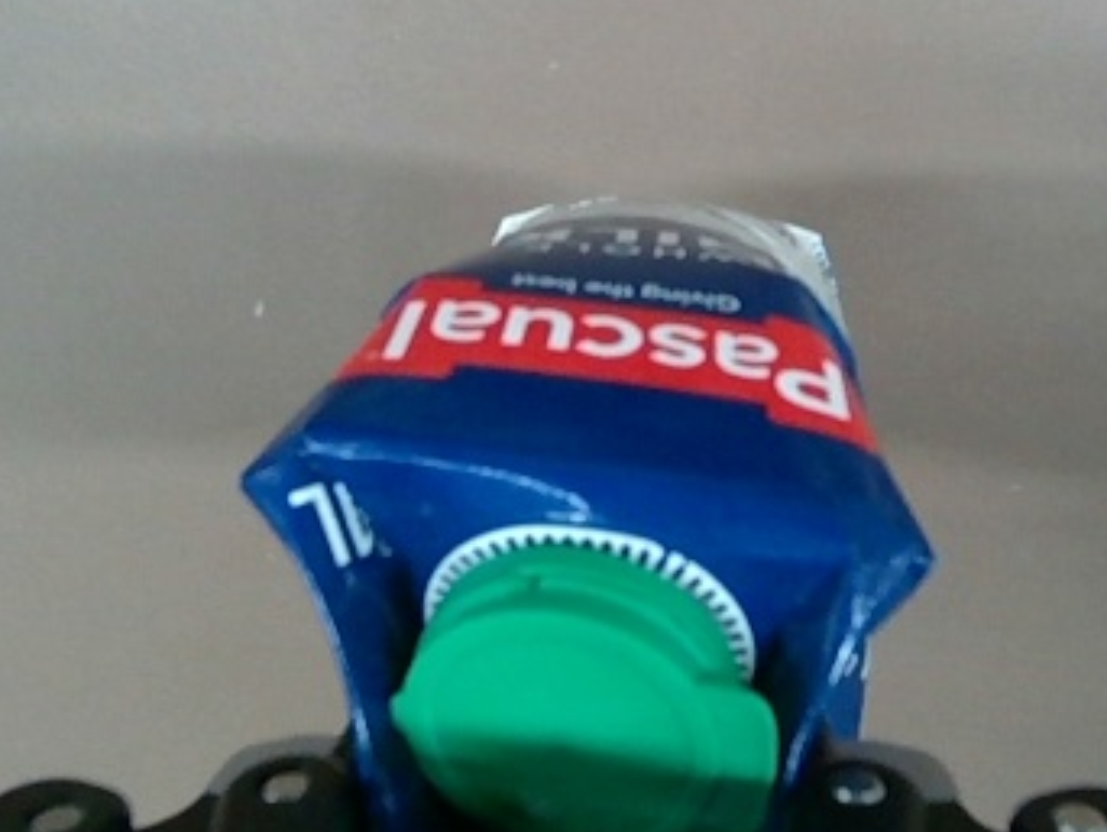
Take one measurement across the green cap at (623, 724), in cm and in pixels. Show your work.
Physical size ~ 3.6 cm
Opposite edges: (427, 626), (768, 797)
Size in the image = sqrt((768 - 427)**2 + (797 - 626)**2) = 381 px
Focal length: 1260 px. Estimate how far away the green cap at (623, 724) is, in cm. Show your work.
Distance from the camera = focal length * physical size / size in the image = 1260 * 3.6 / 381 = 11.9 cm
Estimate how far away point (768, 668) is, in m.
0.124
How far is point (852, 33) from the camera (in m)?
0.406
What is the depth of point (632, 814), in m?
0.119
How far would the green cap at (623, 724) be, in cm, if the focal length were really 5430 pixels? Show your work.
Distance from the camera = focal length * physical size / size in the image = 5430 * 3.6 / 381 = 51.3 cm
